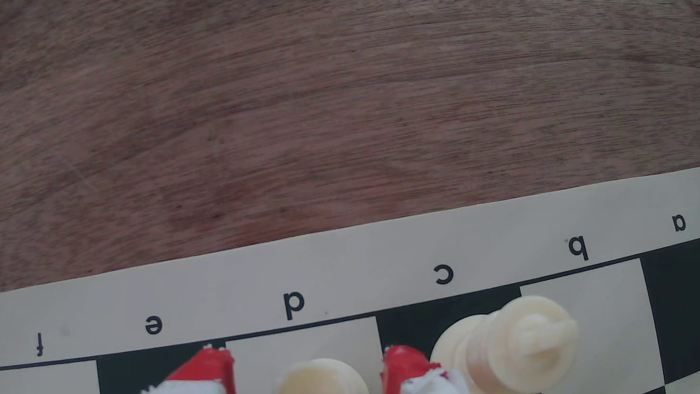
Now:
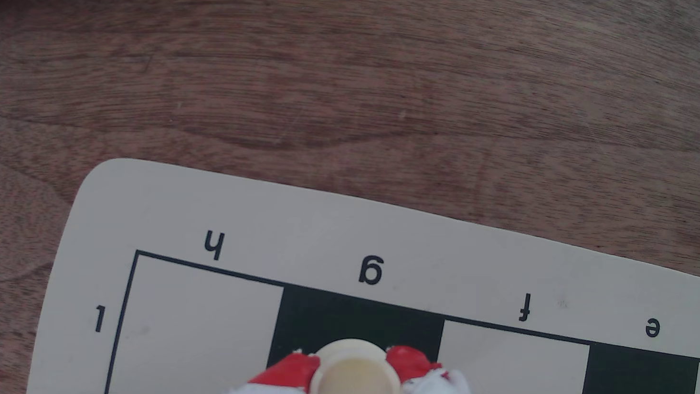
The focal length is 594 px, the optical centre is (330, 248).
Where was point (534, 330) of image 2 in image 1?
[51, 360]
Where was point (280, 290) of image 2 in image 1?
out of view
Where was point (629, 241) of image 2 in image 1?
[117, 254]
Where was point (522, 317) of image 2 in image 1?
[41, 352]
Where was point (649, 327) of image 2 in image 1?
[149, 325]
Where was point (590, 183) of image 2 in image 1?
[77, 218]
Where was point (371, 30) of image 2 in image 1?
out of view
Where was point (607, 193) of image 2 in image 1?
[92, 220]
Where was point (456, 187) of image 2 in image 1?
out of view
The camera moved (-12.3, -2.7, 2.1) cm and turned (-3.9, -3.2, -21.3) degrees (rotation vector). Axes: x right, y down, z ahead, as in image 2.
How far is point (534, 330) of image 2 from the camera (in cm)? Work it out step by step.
In image 1: (51, 360)
Lens distortion: too large to triangulate
Estimated depth ~ 13.1 cm
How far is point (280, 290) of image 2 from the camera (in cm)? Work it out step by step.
In image 1: out of view, so can't triangulate
Estimated depth ~ 13.5 cm
